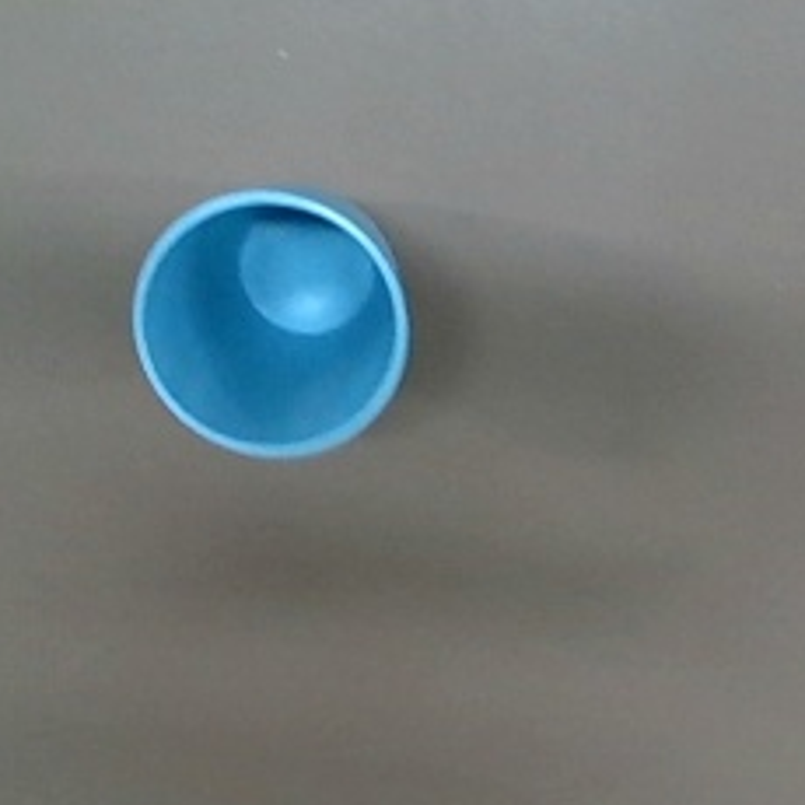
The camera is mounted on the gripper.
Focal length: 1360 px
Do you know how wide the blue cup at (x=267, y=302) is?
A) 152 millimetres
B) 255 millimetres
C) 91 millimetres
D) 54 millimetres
C

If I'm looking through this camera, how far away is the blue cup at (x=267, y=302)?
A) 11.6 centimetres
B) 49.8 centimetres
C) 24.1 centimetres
B

